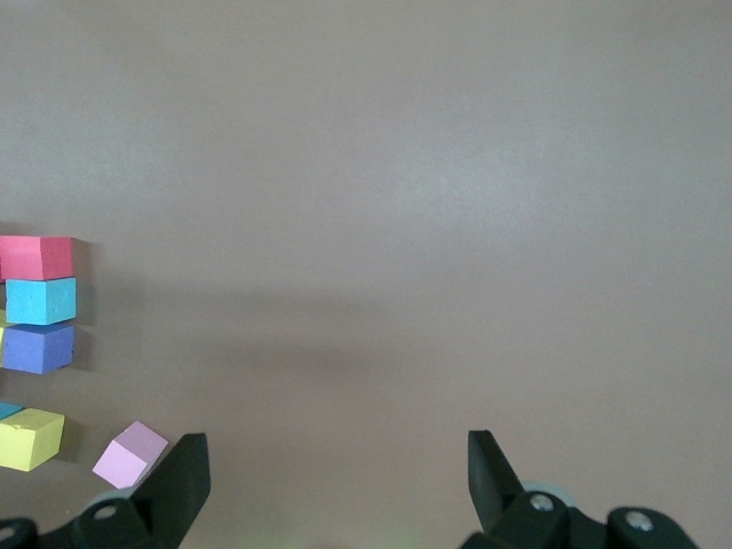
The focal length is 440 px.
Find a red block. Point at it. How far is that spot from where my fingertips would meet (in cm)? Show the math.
Where the fingertips would meet: at (339, 437), depth ≈ 16.4 cm
Red block: at (29, 257), depth ≈ 60.2 cm
Ahead = object depth − fingertip depth = 60.2 − 16.4 = 43.8 cm
Right of the fingertips ≈ -45.5 cm
Down from the fingertips ≈ -8.5 cm
Distance = √(ahead² + right² + down²) = √(43.8² + (-45.5)² + (-8.5)²) = 63.7 cm
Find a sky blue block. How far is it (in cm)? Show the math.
Location: (41, 303)
Opposite edges: (41, 281), (41, 325)
Apparent span = 325 − 281 = 44 px
Physical span ≈ 6.1 cm
Distance from the camera = focal length × physical span / apparent span = 440 × 6.1 / 44 = 61.0 cm
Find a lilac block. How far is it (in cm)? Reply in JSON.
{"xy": [133, 452], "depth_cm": 62.3}
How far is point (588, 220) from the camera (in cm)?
61.4
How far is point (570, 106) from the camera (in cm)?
60.0
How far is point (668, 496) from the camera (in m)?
0.648
